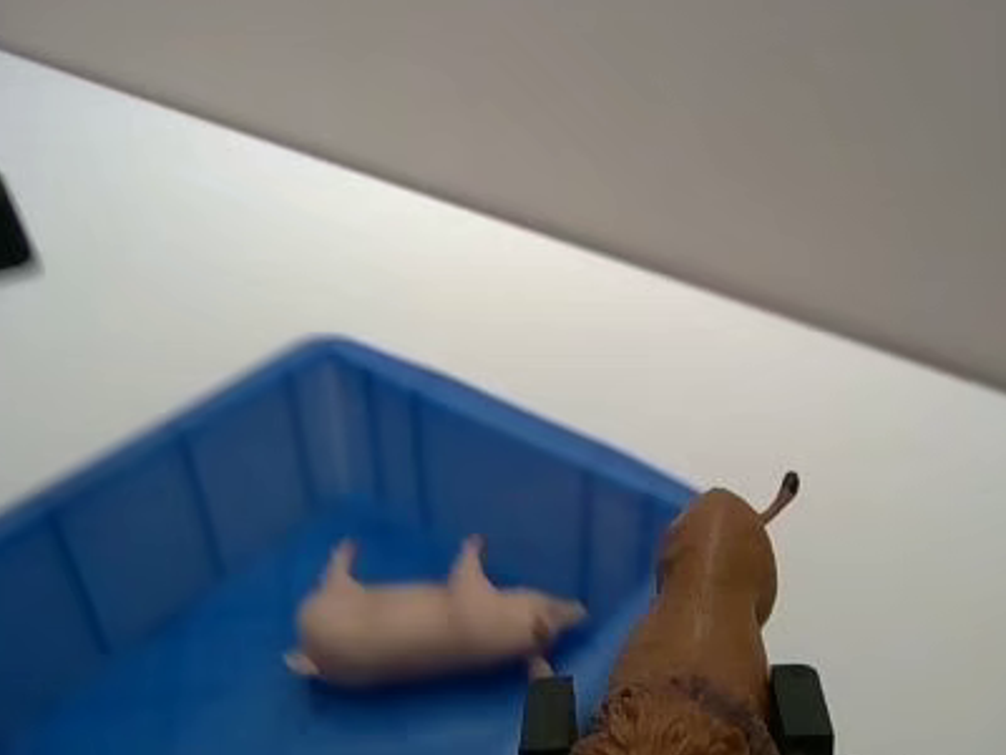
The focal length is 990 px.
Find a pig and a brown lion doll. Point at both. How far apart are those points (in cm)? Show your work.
Pig: at (431, 627), depth ≈ 32.4 cm
Brown lion doll: at (685, 680), depth ≈ 15.4 cm
Offset in the image plane ≈ 7.9 cm
Depth offset = 32.4 - 15.4 = 17.0 cm
Distance = √(offset in the image plane² + depth offset²) = √(7.9² + 17.0²) = 18.7 cm
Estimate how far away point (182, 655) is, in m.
0.333
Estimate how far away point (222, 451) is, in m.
0.340
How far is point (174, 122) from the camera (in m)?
0.694
